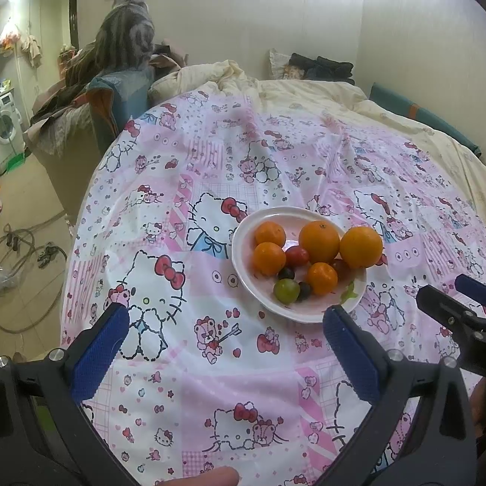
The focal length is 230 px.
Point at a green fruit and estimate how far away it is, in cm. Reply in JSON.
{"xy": [287, 289], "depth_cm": 26.1}
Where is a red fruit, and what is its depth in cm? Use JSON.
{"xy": [297, 257], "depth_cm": 29.1}
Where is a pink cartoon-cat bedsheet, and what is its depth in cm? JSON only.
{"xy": [210, 382], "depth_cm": 19.3}
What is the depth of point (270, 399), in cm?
18.8
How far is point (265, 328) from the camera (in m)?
0.24
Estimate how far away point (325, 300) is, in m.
0.27
